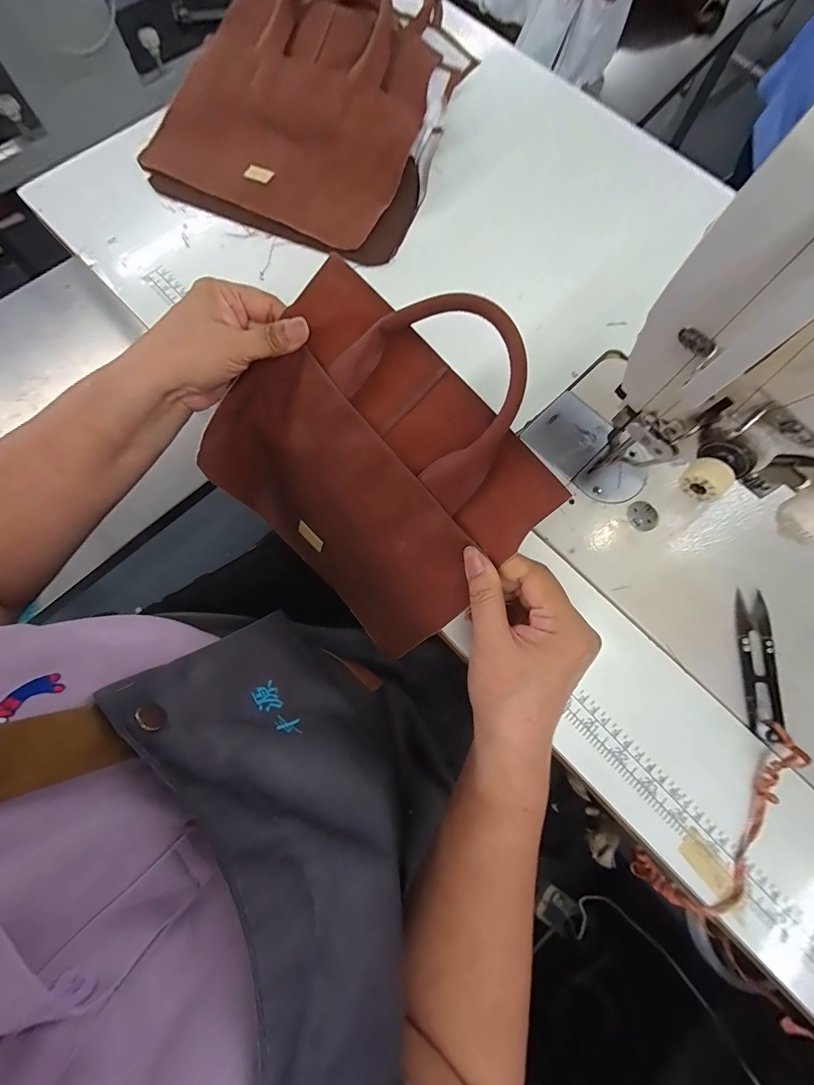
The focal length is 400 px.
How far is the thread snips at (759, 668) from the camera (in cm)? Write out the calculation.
Edge pixels: (754, 594), (775, 744)
True span ≈ 10.8 cm
Apparent span = √((775 − 754)² + (744 − 594)²) = 151 px
Distance from the camera = focal length × true span ÷ apparent span = 400 × 10.8 ÷ 151 = 28.6 cm
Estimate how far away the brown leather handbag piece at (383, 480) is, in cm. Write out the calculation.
Edge pixels: (288, 309), (524, 539)
True span ≈ 25.4 cm
Apparent span = √((524 − 288)² + (539 − 309)²) = 330 px
Distance from the camera = focal length × true span ÷ apparent span = 400 × 25.4 ÷ 330 = 30.8 cm
